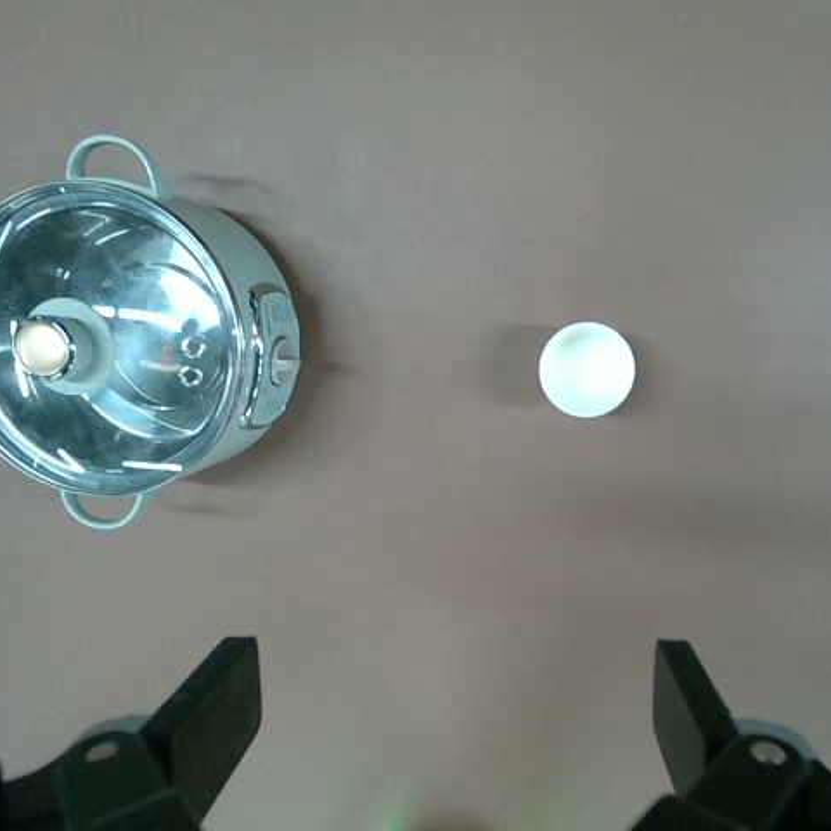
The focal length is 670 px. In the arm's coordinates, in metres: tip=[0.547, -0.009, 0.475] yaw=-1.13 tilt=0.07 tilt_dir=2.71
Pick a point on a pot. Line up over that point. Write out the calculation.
Pot: pixel (56, 373)
Spot straight below the gripper: (516, 420)
Offset right in the image ~ -0.314 m
Offset up in the image ~ 0.063 m
Image right, in the arm's axes = (cos(yaw), sin(yaw)) = (cos(-1.13), sin(-1.13)) = (0.427, -0.904)
Image up, in the arm's axes = (-sin(yaw), cos(yaw)) = (0.904, 0.427)
Move = offset right * image right + offset up * image up = -0.314 * (0.427, -0.904) + 0.063 * (0.904, 0.427) = (-0.077, 0.311) m
Goal = tip + move = (0.547, -0.009) + (-0.077, 0.311) = (0.470, 0.302) m
Distance to move = sqrt((-0.077)**2 + 0.311**2) = 0.320 m
Already lined up (within 0.02 m)? 0.320 >= 0.02, so no
